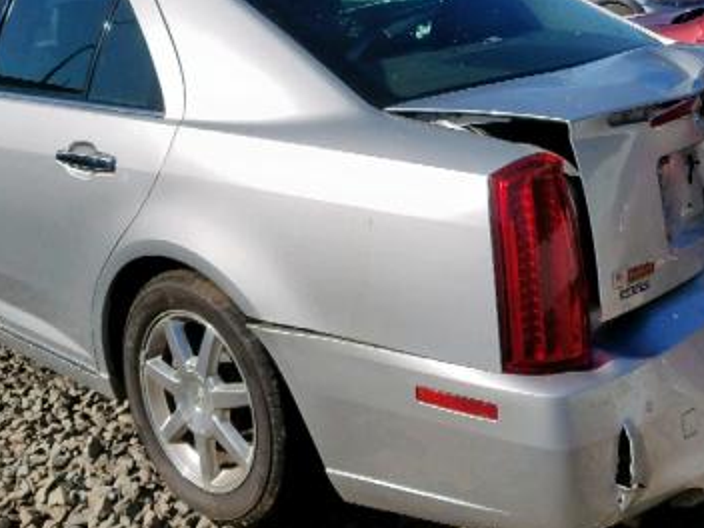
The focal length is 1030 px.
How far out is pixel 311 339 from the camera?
92.0 inches

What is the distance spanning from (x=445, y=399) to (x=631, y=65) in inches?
41.2

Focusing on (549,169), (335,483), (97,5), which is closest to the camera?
(549,169)

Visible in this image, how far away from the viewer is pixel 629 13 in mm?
9821

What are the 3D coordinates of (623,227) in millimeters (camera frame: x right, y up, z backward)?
(563, 78, -2154)

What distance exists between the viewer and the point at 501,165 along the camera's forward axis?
2070 mm

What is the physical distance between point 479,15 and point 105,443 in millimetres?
1784

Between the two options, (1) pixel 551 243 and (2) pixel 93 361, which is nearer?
(1) pixel 551 243

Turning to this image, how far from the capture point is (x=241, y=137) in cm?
249

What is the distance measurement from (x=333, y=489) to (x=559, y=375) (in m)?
0.83

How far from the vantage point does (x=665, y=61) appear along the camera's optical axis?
2630 millimetres

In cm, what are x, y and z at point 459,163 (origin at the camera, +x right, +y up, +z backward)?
(22, 21, -212)

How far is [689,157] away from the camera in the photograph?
2.32m

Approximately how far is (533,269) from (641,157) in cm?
36

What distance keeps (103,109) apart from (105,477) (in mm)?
1108

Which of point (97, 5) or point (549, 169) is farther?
point (97, 5)

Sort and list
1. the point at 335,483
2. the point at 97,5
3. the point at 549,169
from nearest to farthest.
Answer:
the point at 549,169 < the point at 335,483 < the point at 97,5

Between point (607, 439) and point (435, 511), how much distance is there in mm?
452

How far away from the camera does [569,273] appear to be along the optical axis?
6.88 ft

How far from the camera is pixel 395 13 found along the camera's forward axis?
9.54ft

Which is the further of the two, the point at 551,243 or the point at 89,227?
the point at 89,227

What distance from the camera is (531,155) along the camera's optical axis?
6.85 ft

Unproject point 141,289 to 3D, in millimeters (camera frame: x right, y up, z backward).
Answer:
(-573, -66, -2813)
